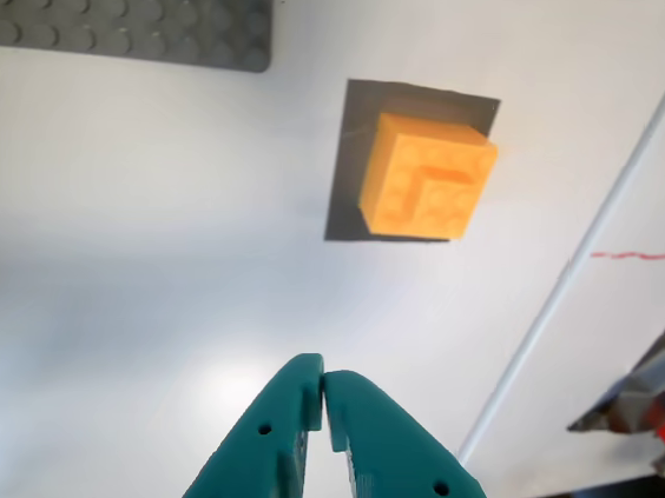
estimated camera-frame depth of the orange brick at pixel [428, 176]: 0.109 meters.
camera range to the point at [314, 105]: 0.117 meters.
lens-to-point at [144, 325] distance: 0.155 meters.
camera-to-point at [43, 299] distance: 0.141 meters.
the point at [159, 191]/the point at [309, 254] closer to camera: The point at [159, 191].
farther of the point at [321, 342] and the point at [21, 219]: The point at [321, 342].
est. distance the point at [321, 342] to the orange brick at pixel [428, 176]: 0.096 meters.
